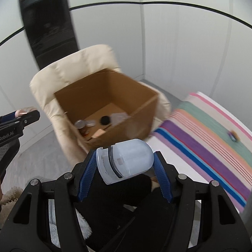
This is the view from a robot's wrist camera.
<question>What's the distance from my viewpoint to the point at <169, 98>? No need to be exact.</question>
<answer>1245 mm</answer>
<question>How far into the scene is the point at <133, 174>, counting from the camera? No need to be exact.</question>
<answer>113 mm</answer>
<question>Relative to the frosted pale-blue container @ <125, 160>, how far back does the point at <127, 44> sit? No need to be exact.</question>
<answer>900 mm</answer>
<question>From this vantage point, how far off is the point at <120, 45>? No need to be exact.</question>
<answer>980 mm</answer>
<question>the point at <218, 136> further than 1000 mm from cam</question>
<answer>no</answer>
